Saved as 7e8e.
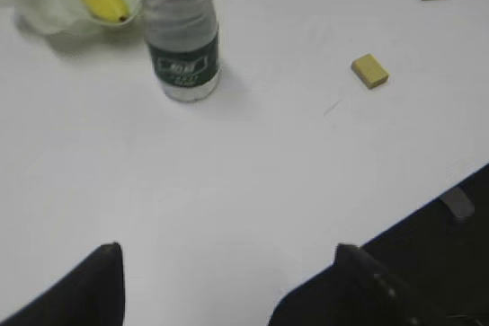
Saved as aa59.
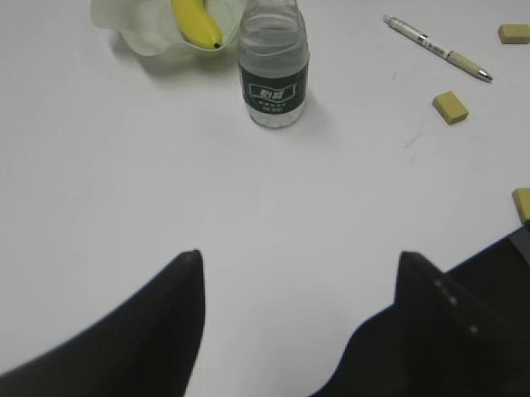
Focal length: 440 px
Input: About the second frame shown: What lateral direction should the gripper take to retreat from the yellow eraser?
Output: Left
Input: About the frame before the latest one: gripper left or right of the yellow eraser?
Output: Left
